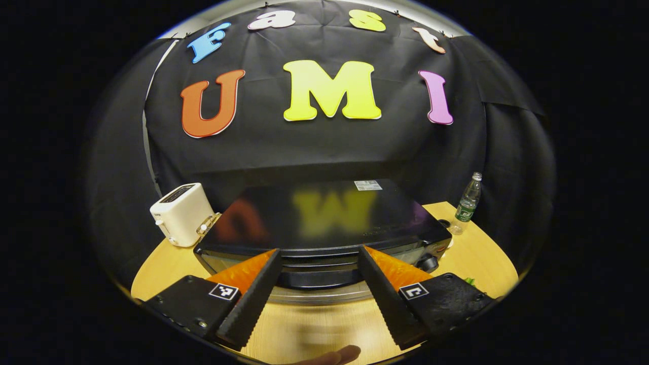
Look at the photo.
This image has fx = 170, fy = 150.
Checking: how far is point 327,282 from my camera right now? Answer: approximately 13.4 centimeters
